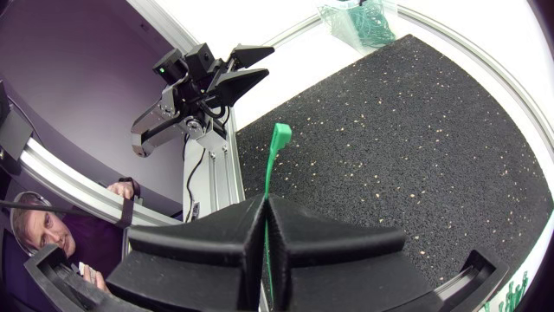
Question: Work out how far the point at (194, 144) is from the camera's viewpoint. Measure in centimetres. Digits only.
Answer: 65.6

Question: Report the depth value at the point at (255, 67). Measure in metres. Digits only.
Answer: 0.714

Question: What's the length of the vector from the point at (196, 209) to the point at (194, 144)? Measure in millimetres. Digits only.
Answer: 257

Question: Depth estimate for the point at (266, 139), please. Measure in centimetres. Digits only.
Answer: 46.4

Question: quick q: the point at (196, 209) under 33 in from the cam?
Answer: Yes

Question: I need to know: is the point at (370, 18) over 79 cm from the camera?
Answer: No

